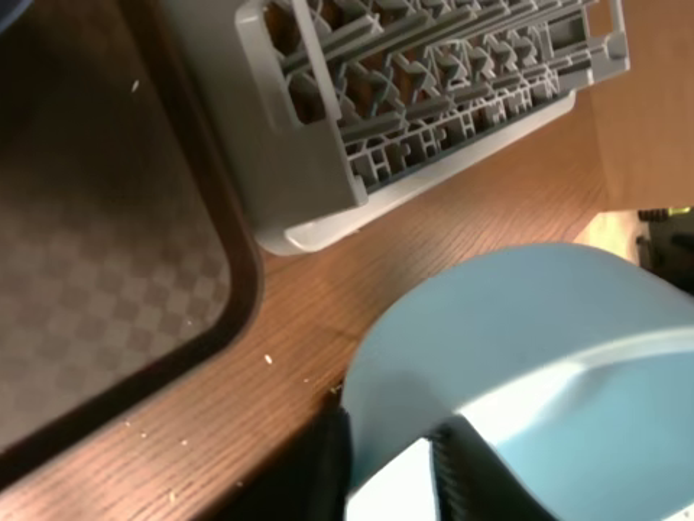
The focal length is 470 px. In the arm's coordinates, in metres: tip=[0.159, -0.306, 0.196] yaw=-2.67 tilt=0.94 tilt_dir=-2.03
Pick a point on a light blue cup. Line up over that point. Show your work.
Light blue cup: at (570, 348)
Spot straight below the gripper: (380, 427)
Error right in the image ≈ 0.014 m
Error up in the image ≈ 0.018 m
Image right, in the arm's axes = (cos(yaw), sin(yaw)) = (cos(-2.67), sin(-2.67)) = (-0.891, -0.454)
Image up, in the arm's axes = (-sin(yaw), cos(yaw)) = (0.454, -0.891)
Move = error right × image right + error up × image up = 0.014 × (-0.891, -0.454) + 0.018 × (0.454, -0.891) = (-0.004, -0.022) m
New position = tip + move = (0.159, -0.306) + (-0.004, -0.022) = (0.155, -0.328) m
Length of the move = √((-0.004)² + (-0.022)²) = 0.022 m
Lined up to begin with (within 0.02 m)? 0.022 ≥ 0.02, so no
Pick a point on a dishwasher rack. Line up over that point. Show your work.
Dishwasher rack: at (367, 93)
Spot straight below the gripper: (380, 427)
Error right in the image ≈ 0.183 m (measured in the arm's xy plane; from this camera angle, the point appears left of the landing spot)
Error up in the image ≈ 0.176 m
Image right, in the arm's axes = (cos(yaw), sin(yaw)) = (cos(-2.67), sin(-2.67)) = (-0.891, -0.454)
Image up, in the arm's axes = (-sin(yaw), cos(yaw)) = (0.454, -0.891)
Move = error right × image right + error up × image up = 0.183 × (-0.891, -0.454) + 0.176 × (0.454, -0.891) = (-0.083, -0.240) m
New position = tip + move = (0.159, -0.306) + (-0.083, -0.240) = (0.076, -0.546) m
Length of the move = √((-0.083)² + (-0.240)²) = 0.254 m
Lined up to begin with (within 0.02 m)? 0.254 ≥ 0.02, so no
